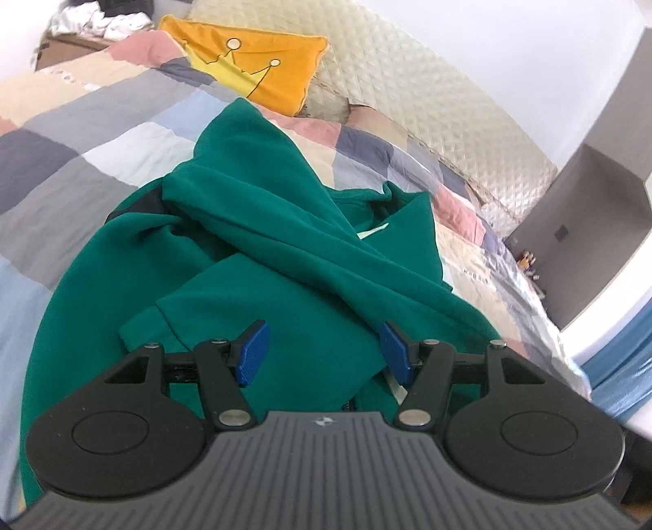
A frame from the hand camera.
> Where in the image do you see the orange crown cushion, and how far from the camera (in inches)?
(248, 73), 32.2 in
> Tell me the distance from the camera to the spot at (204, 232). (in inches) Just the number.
10.8
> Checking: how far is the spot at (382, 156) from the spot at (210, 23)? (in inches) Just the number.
33.7
